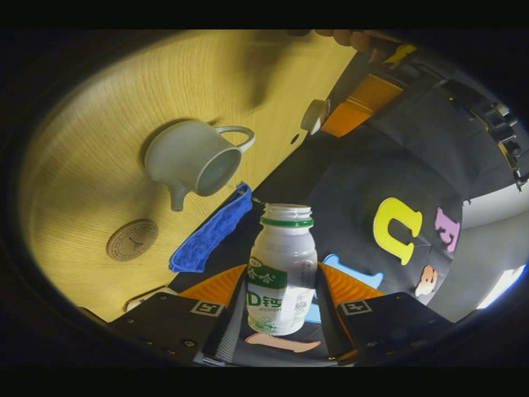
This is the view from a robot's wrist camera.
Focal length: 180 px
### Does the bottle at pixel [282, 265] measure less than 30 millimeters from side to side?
No.

